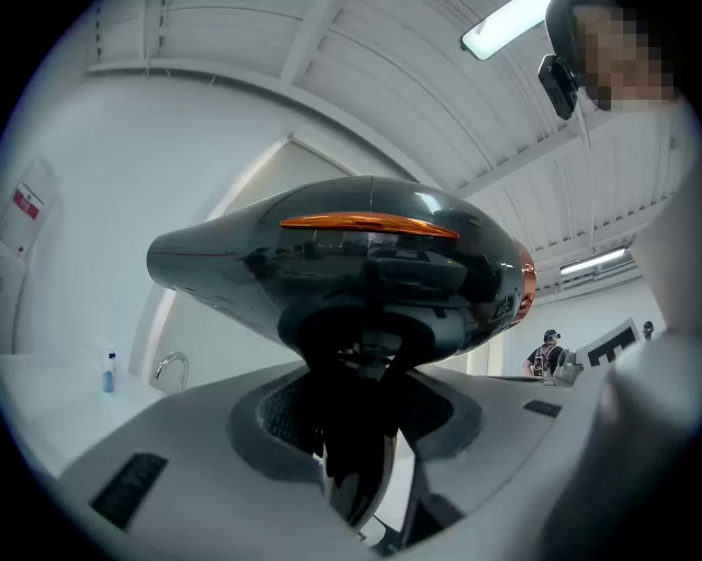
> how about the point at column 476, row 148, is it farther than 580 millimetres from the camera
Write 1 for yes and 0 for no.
1
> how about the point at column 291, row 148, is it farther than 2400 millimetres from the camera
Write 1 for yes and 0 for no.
0
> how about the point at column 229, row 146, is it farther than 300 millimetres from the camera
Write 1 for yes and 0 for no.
1
